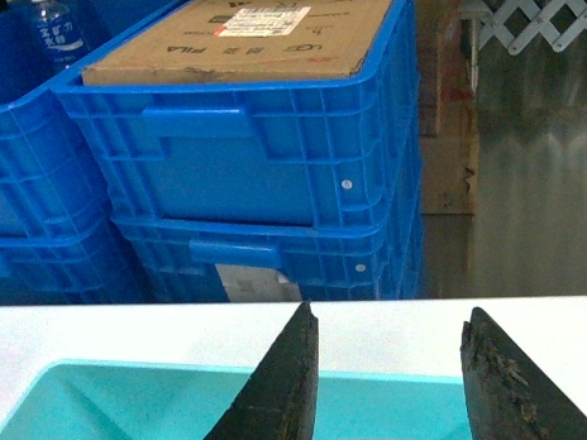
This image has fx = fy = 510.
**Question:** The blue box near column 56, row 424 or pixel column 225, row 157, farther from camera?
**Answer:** pixel column 225, row 157

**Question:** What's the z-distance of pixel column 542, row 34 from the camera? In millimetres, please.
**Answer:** 1186 mm

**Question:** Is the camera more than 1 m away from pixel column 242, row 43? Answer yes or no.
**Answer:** no

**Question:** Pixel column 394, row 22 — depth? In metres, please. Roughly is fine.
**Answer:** 0.53 m

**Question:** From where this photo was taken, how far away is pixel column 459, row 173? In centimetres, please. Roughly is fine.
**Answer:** 93 cm

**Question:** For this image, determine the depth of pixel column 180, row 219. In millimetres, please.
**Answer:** 566 mm

